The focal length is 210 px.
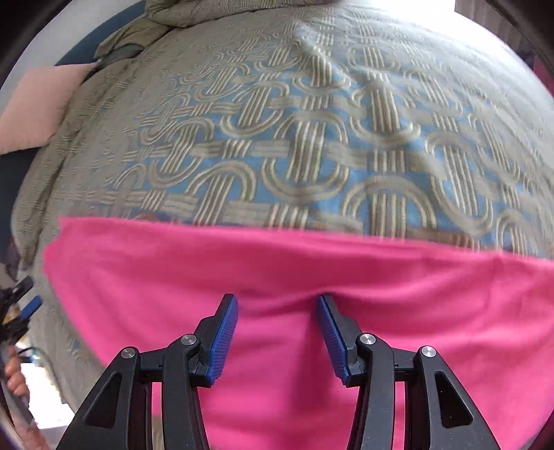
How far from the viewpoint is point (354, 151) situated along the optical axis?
0.514 ft

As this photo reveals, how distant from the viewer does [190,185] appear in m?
0.183

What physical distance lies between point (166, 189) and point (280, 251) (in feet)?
0.465

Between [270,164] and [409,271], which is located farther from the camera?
[270,164]

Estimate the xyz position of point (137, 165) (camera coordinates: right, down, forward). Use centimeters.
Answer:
(-17.6, -9.6, 21.3)

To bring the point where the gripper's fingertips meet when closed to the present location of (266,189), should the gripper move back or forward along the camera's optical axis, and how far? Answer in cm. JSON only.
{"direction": "forward", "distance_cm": 3.4}

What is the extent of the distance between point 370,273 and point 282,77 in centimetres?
24.7

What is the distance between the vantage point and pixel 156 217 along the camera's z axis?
0.590 feet

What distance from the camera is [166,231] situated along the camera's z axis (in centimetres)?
14.6

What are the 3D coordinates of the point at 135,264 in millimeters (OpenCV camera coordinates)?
(-119, 18, 150)

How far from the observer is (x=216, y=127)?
20.1cm

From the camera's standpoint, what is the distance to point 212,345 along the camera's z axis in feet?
0.243

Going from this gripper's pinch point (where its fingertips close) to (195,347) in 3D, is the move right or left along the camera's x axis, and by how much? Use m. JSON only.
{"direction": "left", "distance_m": 0.032}

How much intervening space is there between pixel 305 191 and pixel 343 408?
0.148 m

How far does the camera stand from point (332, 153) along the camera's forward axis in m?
0.161

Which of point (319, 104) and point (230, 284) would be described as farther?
point (319, 104)

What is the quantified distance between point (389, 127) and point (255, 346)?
20.6 cm

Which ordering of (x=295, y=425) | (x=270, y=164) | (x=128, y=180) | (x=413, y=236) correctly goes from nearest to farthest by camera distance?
(x=295, y=425) < (x=413, y=236) < (x=270, y=164) < (x=128, y=180)

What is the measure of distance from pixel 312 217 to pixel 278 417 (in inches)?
5.22

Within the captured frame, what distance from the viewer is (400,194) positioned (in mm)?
133

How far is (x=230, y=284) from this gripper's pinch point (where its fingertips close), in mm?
33

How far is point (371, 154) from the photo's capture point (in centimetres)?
15.2

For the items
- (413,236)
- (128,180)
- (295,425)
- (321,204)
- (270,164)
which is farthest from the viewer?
(128,180)

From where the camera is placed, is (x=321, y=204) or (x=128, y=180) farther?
(x=128, y=180)

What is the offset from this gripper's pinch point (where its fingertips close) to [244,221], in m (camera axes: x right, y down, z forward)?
(-0.026, -0.052, 0.026)

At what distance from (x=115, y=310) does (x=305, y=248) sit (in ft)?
0.544

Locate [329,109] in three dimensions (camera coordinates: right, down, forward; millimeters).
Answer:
(50, -130, 177)
